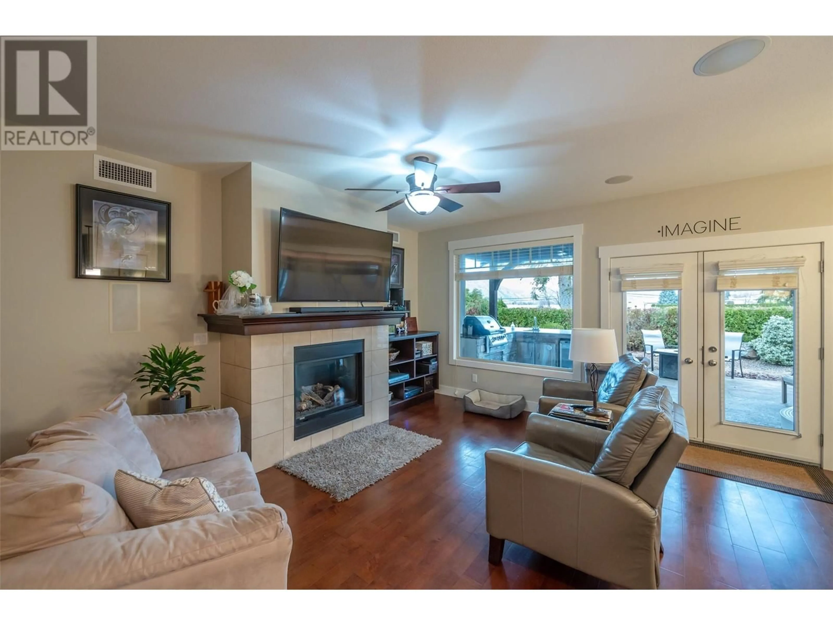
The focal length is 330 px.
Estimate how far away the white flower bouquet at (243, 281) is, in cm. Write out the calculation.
Opposite edges: (230, 272), (253, 289)
Actual span ≈ 22.9 cm
Span in pixels = sqrt((253 - 230)^2 + (289 - 272)^2) = 29 px
Distance = focal length * actual span / span in pixels = 330 * 22.9 / 29 = 260.6 cm
